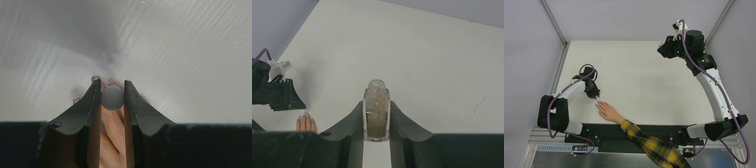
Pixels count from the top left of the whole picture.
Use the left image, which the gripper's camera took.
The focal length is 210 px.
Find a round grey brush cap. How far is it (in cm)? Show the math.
Pixel: (112, 97)
Opposite edges: (112, 85), (112, 110)
Span in pixels = 110 - 85 = 25 px
Physical span ≈ 1.5 cm
Depth = focal length * physical span / span in pixels = 210 * 1.5 / 25 = 12.6 cm
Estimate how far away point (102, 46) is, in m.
0.15
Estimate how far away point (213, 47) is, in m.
0.17
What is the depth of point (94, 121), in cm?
7.9
